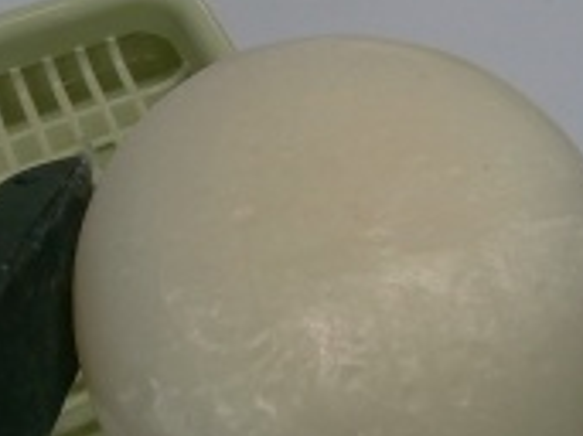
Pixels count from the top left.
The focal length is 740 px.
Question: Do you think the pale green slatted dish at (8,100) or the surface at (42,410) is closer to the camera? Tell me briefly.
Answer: The surface at (42,410), I think.

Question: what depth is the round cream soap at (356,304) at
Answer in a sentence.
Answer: The round cream soap at (356,304) sits about 74 mm away.

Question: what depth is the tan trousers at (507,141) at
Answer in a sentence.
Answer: The camera can't see the tan trousers from here.

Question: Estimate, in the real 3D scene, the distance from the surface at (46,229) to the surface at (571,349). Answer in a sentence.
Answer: I get 56 mm.

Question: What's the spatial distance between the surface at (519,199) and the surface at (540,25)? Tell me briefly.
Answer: About 176 mm, straight-line.

